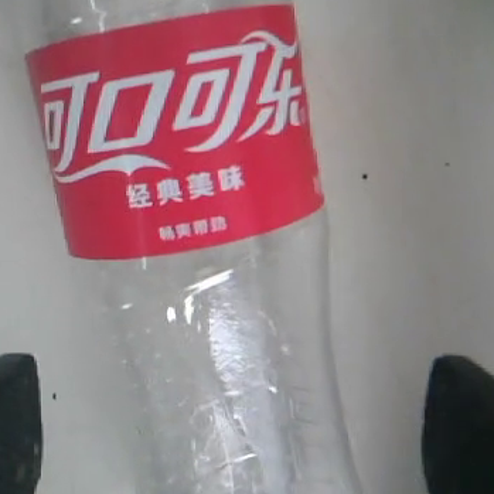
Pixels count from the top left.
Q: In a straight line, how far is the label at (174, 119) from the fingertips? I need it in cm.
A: 5.6
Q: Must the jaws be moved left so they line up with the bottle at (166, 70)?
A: Yes.
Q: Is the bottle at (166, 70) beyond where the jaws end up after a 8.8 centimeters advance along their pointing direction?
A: No.
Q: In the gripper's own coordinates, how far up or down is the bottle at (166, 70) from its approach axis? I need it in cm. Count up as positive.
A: 5.2
